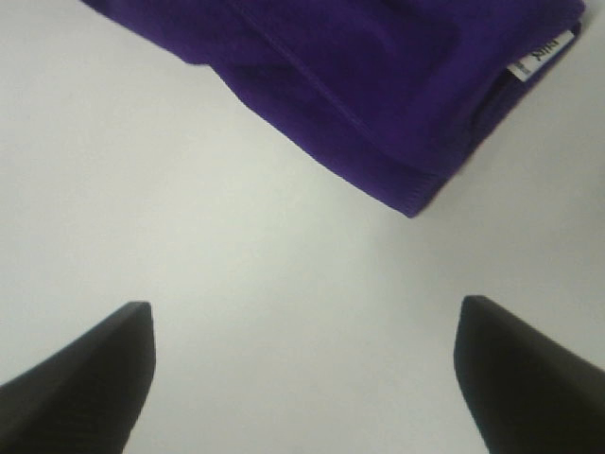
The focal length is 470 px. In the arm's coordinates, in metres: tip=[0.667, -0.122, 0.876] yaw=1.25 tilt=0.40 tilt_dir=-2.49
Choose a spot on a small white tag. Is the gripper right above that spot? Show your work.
Small white tag: pixel (530, 63)
Spot straight below the gripper: (379, 239)
Error right in the picture ≈ 0.062 m
Error up in the picture ≈ 0.082 m
Picture right, in the arm's axes = (cos(yaw), sin(yaw)) = (cos(1.25), sin(1.25)) = (0.315, 0.949)
Picture up, in the arm's axes = (-sin(yaw), cos(yaw)) = (-0.949, 0.315)
Move = error right · picture right + error up · picture up = 0.062 · (0.315, 0.949) + 0.082 · (-0.949, 0.315) = (-0.058, 0.085) m
New position = tip + move = (0.667, -0.122) + (-0.058, 0.085) = (0.609, -0.037) m
Distance to move = √((-0.058)² + 0.085²) = 0.103 m
Lined up (within 0.02 m)? 0.103 ≥ 0.02, so no
